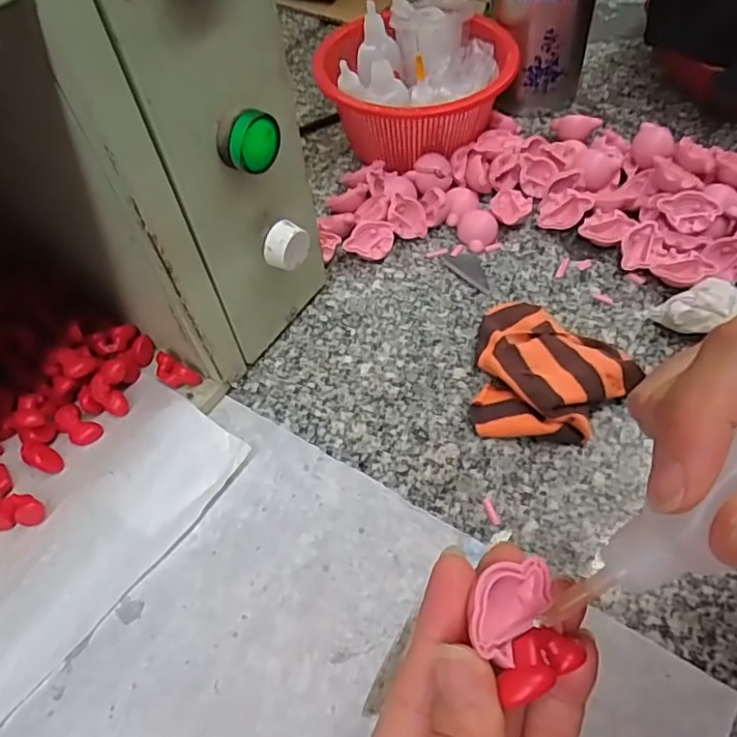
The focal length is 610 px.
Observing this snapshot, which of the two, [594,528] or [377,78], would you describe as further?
[377,78]

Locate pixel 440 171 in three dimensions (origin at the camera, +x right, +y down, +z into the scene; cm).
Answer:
(5.3, -14.4, 44.5)

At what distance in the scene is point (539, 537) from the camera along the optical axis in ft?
1.015

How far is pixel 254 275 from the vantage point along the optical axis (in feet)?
1.146

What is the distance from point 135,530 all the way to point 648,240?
1.194 ft

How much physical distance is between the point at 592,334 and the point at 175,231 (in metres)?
0.256

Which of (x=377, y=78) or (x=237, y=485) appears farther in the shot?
(x=377, y=78)

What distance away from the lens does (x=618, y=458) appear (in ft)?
1.090

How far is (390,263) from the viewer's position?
0.431 meters

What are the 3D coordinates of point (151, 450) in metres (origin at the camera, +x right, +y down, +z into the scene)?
(-0.119, 0.045, 0.334)

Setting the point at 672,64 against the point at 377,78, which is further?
the point at 672,64

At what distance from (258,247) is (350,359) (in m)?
0.091

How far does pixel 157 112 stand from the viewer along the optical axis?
244 mm

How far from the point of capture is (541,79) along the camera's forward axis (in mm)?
493

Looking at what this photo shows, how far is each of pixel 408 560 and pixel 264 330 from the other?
0.544 feet

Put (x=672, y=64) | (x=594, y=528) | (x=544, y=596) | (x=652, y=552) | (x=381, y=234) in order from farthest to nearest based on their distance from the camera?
(x=672, y=64) > (x=381, y=234) > (x=594, y=528) > (x=544, y=596) > (x=652, y=552)

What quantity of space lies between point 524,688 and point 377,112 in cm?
37.1

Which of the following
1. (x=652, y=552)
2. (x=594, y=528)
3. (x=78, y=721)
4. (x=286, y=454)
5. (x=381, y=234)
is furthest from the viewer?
(x=381, y=234)

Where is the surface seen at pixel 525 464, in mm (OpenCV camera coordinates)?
(86, 53, 334)

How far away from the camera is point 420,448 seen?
344mm

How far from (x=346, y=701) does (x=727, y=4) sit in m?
0.515

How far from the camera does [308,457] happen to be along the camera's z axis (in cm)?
34.3

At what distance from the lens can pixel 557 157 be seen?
458 mm
